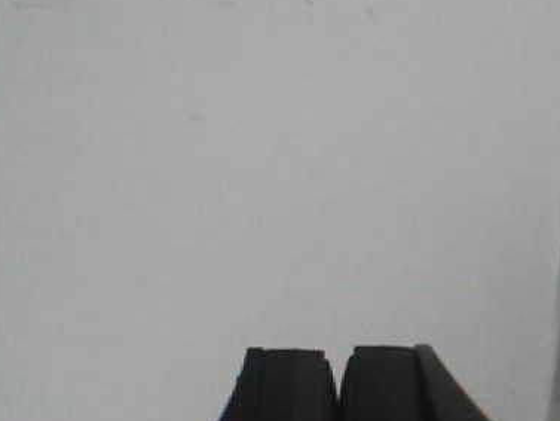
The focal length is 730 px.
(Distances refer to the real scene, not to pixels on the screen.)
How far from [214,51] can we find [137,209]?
183mm

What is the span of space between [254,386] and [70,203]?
71.1cm

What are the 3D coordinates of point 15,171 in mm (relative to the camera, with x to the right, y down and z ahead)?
(-269, -40, 778)

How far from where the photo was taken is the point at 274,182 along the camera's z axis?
2.542ft

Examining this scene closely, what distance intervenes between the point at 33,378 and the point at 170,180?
248 mm

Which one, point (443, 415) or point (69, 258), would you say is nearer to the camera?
point (443, 415)

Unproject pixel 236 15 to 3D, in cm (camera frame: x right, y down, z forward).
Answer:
(-4.4, -20.3, 76.9)

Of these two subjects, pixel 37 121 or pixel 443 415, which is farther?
pixel 37 121

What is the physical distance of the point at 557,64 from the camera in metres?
0.766

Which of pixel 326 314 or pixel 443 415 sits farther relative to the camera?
pixel 326 314

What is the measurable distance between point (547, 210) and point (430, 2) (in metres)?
0.256

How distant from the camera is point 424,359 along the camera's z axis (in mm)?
109

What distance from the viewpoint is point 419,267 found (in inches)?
30.59

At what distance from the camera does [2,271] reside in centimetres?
78.2

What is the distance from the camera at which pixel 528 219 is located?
77.4 cm

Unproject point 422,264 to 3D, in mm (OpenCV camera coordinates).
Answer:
(153, 58, 777)

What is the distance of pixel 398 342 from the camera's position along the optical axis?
80.9 centimetres

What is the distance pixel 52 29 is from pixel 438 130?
1.352 feet

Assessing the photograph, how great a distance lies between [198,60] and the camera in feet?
2.529

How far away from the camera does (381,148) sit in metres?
0.772

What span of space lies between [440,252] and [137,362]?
0.340 m
